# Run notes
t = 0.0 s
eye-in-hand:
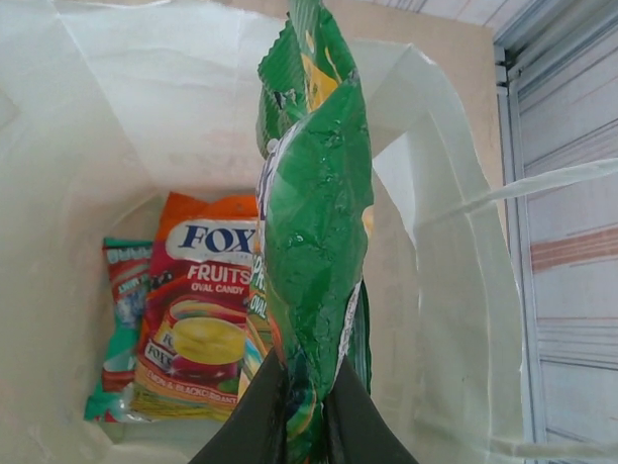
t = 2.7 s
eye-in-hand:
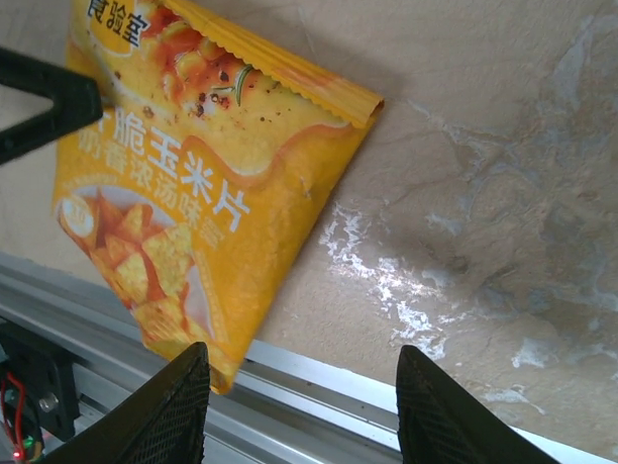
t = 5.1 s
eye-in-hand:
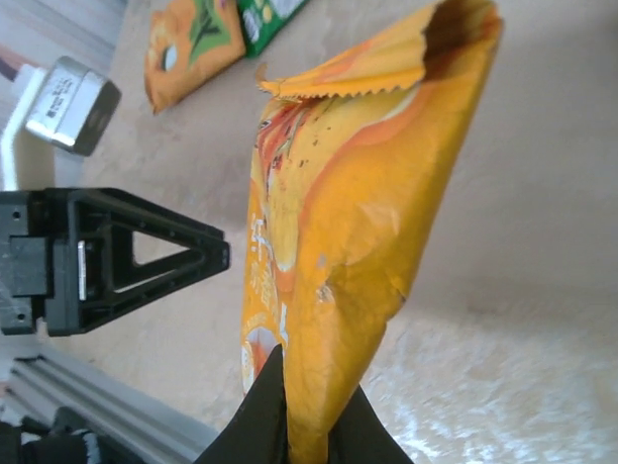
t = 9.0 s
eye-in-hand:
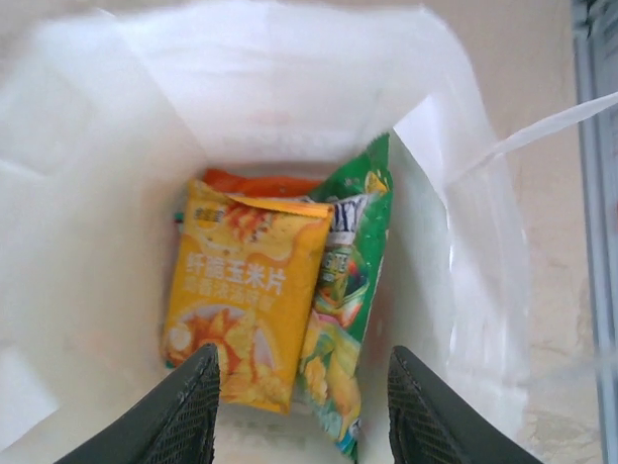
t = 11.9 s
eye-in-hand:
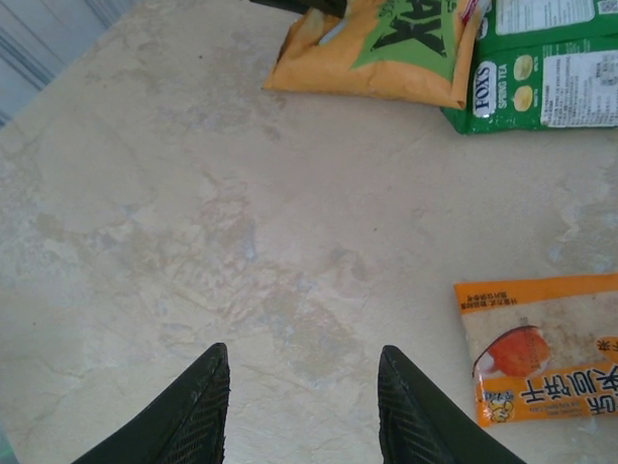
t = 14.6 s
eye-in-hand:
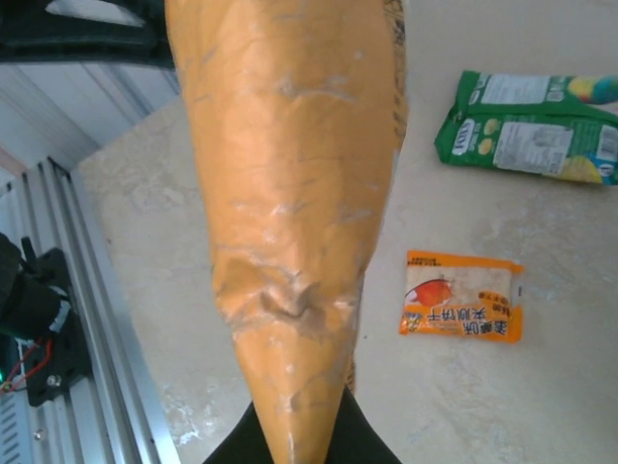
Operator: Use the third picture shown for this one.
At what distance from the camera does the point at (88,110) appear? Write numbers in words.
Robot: nineteen centimetres
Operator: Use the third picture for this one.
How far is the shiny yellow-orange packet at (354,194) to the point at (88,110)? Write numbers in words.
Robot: eighteen centimetres
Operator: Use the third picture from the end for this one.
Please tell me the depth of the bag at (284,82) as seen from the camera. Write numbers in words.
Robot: nineteen centimetres
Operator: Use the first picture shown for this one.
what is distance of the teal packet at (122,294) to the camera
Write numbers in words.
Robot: thirty centimetres
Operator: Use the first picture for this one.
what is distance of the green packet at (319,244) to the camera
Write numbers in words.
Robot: seven centimetres
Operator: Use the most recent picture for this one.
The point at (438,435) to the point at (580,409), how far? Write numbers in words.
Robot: ten centimetres
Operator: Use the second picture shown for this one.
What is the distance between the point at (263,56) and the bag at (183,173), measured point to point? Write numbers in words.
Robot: five centimetres
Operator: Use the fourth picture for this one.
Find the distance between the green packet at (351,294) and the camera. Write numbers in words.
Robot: twenty centimetres
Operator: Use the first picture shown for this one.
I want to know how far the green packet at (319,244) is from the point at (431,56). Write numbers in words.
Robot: forty-six centimetres
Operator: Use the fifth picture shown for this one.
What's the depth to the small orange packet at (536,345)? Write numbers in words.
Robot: twenty-one centimetres
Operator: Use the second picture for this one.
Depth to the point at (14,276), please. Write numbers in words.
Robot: twenty-nine centimetres
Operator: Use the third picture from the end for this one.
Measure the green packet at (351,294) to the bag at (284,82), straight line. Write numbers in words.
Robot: eleven centimetres
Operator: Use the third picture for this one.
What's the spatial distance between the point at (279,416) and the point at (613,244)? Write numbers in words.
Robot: twenty-two centimetres
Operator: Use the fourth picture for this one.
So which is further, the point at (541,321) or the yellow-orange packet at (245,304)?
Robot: the point at (541,321)
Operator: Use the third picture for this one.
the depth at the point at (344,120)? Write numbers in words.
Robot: seven centimetres
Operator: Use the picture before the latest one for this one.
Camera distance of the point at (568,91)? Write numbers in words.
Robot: twenty-six centimetres
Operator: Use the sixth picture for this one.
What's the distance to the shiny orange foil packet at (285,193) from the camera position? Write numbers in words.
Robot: seven centimetres
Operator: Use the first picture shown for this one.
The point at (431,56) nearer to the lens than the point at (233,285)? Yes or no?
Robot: no
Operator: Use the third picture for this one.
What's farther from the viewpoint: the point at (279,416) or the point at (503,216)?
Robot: the point at (503,216)
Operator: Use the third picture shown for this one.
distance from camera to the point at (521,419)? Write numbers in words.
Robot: twenty-one centimetres
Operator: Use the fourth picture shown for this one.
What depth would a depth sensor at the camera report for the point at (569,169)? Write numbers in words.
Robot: forty centimetres
